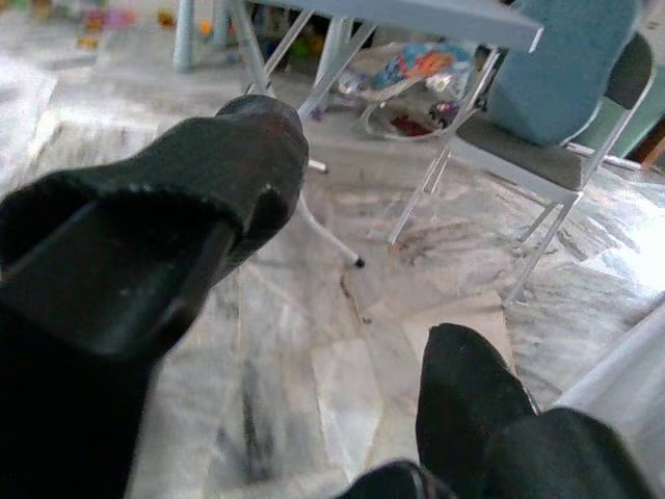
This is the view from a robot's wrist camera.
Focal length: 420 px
est. distance point (x=287, y=374) to point (x=87, y=244) (inches): 38.6
depth reading for point (x=287, y=374) (inches): 39.3
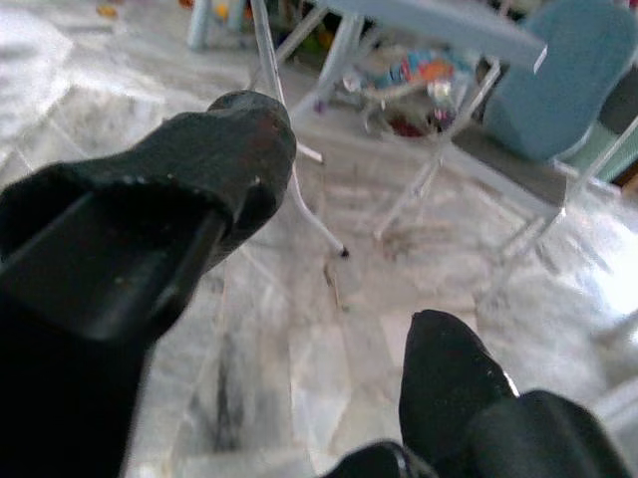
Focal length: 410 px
est. distance point (x=495, y=312) to point (x=44, y=126) (inches): 58.2
depth reading for point (x=495, y=312) (inches): 45.1
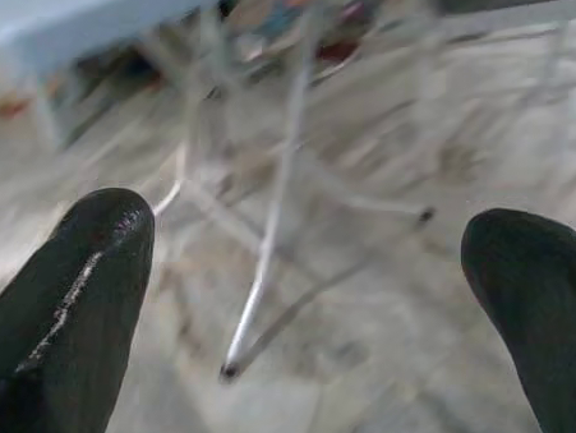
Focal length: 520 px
est. distance point (x=60, y=14) to point (x=562, y=206) (inches): 41.4
depth reading for point (x=60, y=14) (inches): 18.7
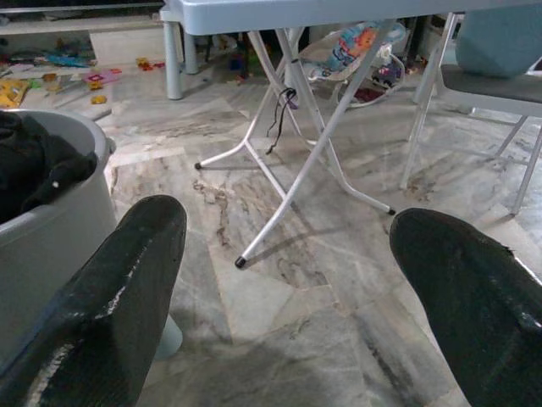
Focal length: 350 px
est. distance point (x=44, y=175) to point (x=279, y=232) (inches): 30.2
depth reading for point (x=279, y=232) (inches): 43.6
